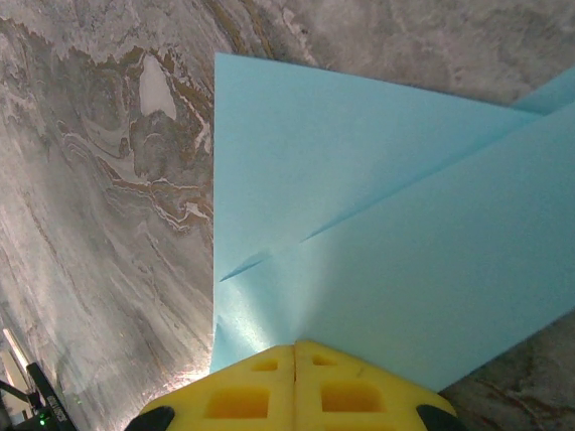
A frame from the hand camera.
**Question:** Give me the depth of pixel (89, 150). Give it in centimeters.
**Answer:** 16.6 cm

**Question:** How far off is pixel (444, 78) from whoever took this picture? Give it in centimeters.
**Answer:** 5.6 cm

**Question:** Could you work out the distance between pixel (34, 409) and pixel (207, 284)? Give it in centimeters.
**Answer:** 44.9 cm

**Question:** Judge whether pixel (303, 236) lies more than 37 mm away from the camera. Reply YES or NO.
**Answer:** YES

